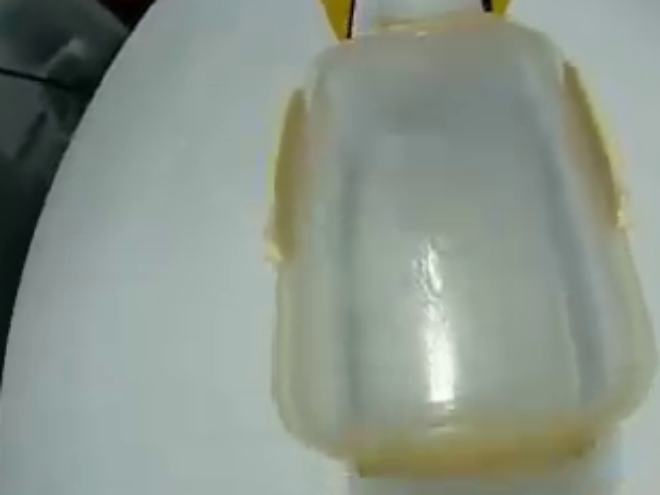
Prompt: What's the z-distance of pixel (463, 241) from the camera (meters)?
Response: Estimated at 0.210 meters.

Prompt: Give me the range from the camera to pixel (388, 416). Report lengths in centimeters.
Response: The camera is 18.0 centimeters from pixel (388, 416).

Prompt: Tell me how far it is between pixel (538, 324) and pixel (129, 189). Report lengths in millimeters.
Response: My estimate is 279 millimeters.

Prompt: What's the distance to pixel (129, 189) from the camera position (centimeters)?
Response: Close to 30.4 centimeters.

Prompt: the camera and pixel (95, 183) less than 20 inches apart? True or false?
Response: True.

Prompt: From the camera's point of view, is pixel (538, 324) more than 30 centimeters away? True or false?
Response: False.

